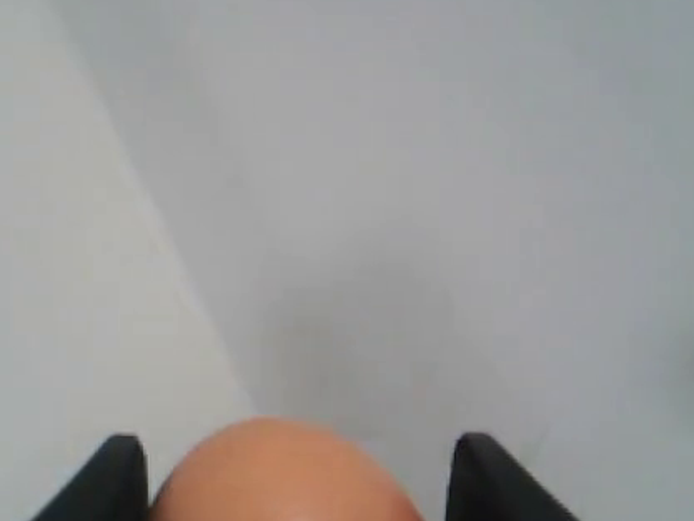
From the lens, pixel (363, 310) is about 17.4 in away.
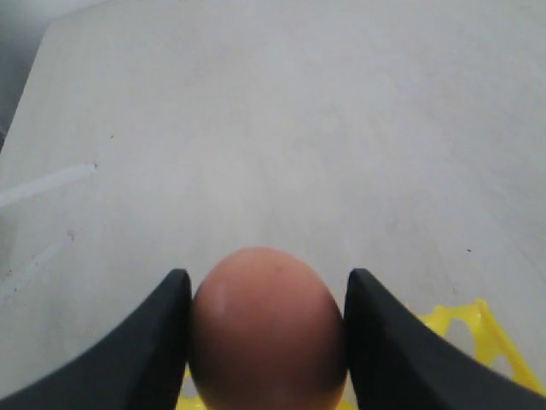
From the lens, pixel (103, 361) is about 3.0 in away.
